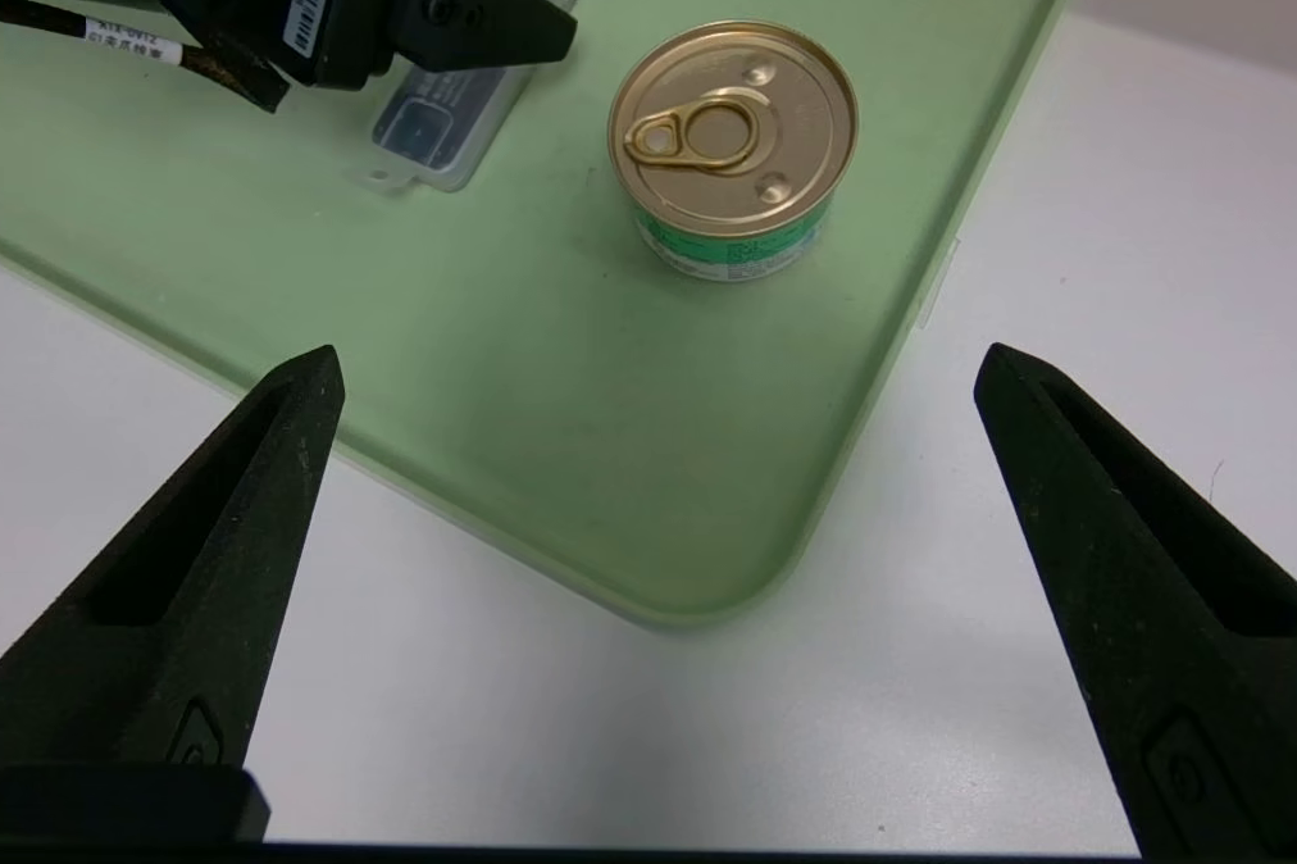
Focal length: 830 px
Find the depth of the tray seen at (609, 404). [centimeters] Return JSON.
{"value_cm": 24.7}
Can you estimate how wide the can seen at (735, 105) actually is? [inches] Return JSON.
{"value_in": 2.6}
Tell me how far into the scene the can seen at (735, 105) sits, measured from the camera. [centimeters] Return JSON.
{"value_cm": 22.6}
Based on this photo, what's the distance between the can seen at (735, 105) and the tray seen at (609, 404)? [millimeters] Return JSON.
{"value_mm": 91}
